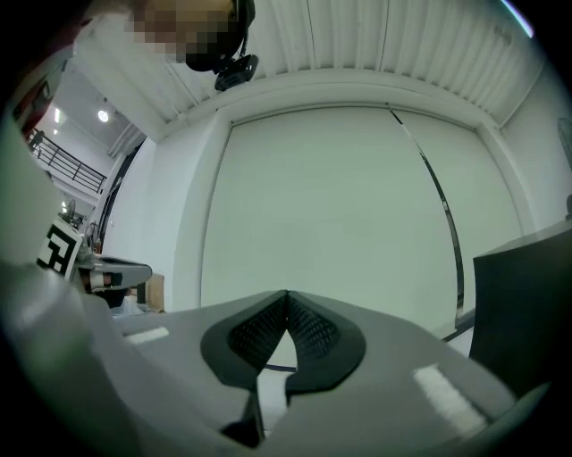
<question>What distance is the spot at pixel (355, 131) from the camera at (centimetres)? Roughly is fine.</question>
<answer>Close to 91 centimetres.</answer>
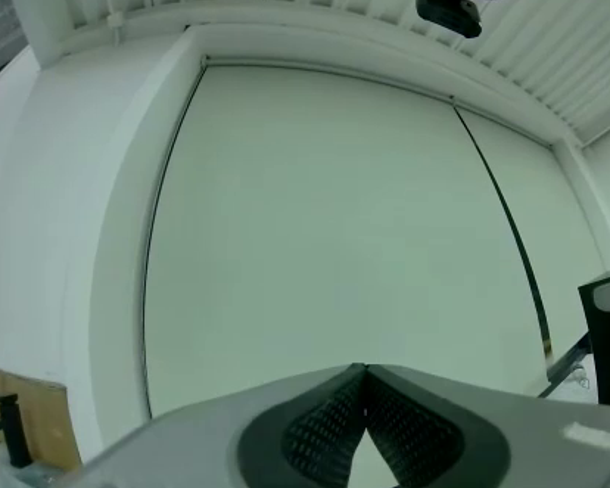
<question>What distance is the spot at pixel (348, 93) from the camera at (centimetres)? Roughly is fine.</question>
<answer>Close to 113 centimetres.</answer>
